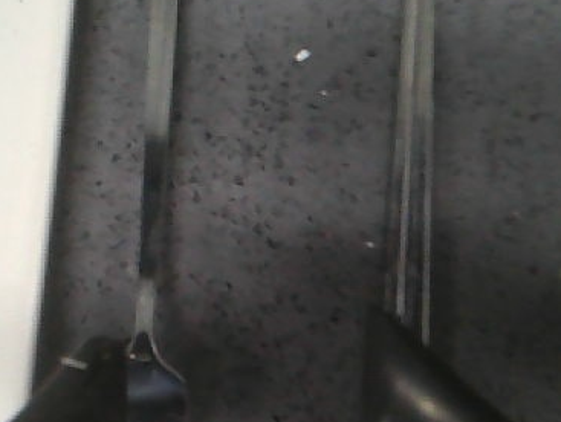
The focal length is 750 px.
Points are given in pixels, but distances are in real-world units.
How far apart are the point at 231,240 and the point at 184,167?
2.4 cm

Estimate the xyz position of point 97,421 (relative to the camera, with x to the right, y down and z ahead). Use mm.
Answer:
(-21, 24, 87)

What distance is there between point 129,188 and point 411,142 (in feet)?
0.256

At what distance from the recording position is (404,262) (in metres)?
0.205

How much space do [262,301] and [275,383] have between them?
21 millimetres

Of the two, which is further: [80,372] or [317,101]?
[317,101]

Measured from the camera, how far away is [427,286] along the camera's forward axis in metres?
0.204

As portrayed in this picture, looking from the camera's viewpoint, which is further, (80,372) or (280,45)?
(280,45)

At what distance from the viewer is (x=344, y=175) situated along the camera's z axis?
20.7 cm

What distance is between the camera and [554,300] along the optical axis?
0.685ft

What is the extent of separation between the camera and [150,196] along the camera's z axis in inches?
7.92

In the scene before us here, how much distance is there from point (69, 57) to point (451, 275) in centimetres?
11.9

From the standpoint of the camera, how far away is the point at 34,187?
197mm

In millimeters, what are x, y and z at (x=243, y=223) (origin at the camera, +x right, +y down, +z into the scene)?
(-10, 4, 203)

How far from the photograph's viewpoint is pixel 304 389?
0.201 meters

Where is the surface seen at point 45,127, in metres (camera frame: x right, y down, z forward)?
(-0.063, -0.022, 0.198)

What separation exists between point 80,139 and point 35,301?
44mm

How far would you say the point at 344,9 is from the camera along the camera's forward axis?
21.1cm

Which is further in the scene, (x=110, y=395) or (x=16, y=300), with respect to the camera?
(x=16, y=300)

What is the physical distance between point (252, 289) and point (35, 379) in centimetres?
6.1

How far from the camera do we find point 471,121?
0.211 metres
